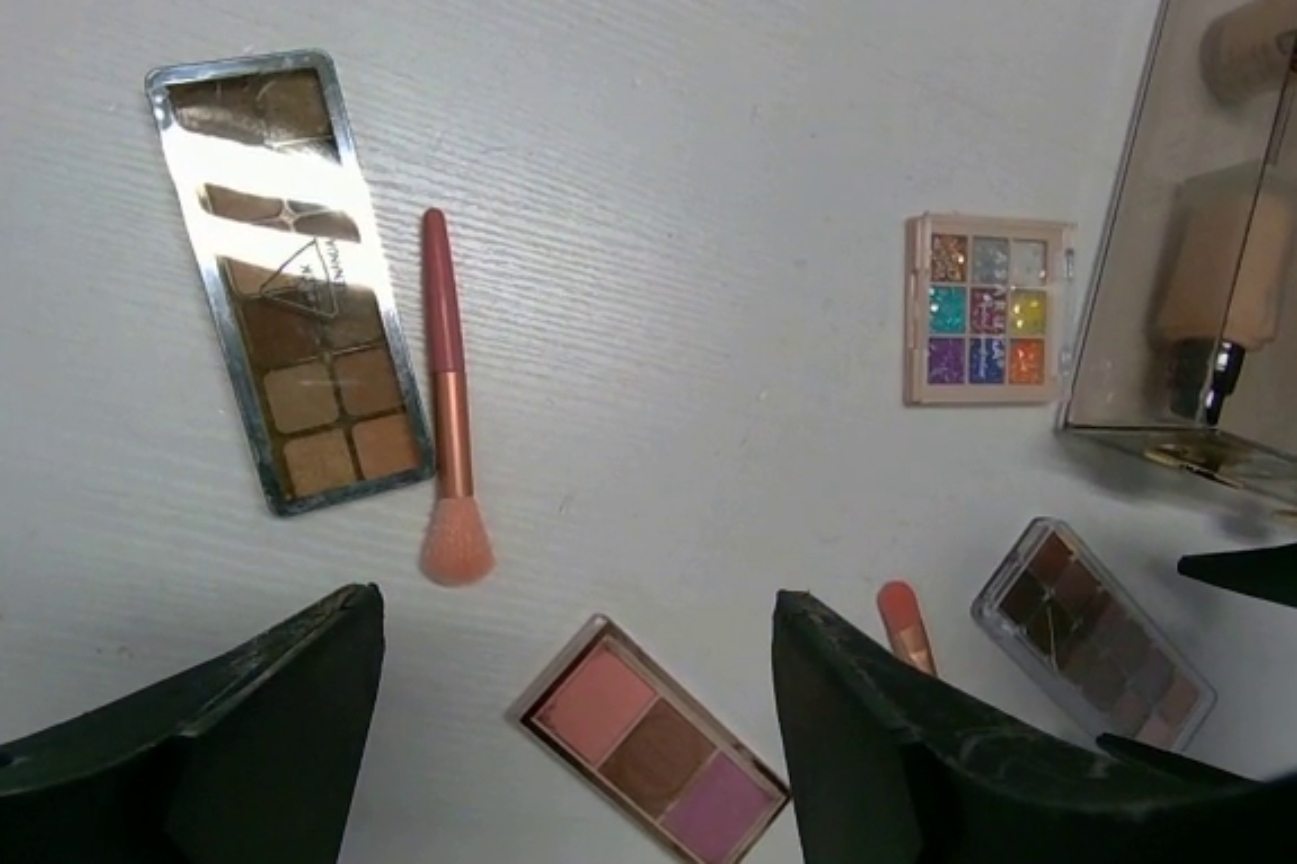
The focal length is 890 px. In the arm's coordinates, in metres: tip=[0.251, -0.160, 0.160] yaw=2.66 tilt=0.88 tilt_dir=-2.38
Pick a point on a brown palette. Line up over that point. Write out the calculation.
Brown palette: at (253, 127)
Spot straight below the gripper: (432, 532)
Error right in the image ≈ -0.051 m
Error up in the image ≈ 0.120 m
Image right, in the arm's axes = (cos(yaw), sin(yaw)) = (cos(2.66), sin(2.66)) = (-0.886, 0.463)
Image up, in the arm's axes = (-sin(yaw), cos(yaw)) = (-0.463, -0.886)
Move = error right * image right + error up * image up = -0.051 * (-0.886, 0.463) + 0.120 * (-0.463, -0.886) = (-0.010, -0.130) m
Goal = tip + move = (0.251, -0.160) + (-0.010, -0.130) = (0.241, -0.290) m
Distance to move = sqrt((-0.010)^2 + (-0.130)^2) = 0.130 m
Lined up to begin with (within 0.02 m)? 0.130 >= 0.02, so no
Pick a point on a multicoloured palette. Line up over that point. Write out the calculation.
Multicoloured palette: at (986, 278)
Spot straight below the gripper: (432, 532)
Error right in the image ≈ 0.213 m
Error up in the image ≈ 0.092 m
Image right, in the arm's axes = (cos(yaw), sin(yaw)) = (cos(2.66), sin(2.66)) = (-0.886, 0.463)
Image up, in the arm's axes = (-sin(yaw), cos(yaw)) = (-0.463, -0.886)
Move = error right * image right + error up * image up = 0.213 * (-0.886, 0.463) + 0.092 * (-0.463, -0.886) = (-0.231, 0.017) m
Goal = tip + move = (0.251, -0.160) + (-0.231, 0.017) = (0.020, -0.143) m
Distance to move = sqrt((-0.231)^2 + 0.017^2) = 0.232 m
Lined up to begin with (within 0.02 m)? 0.232 >= 0.02, so no
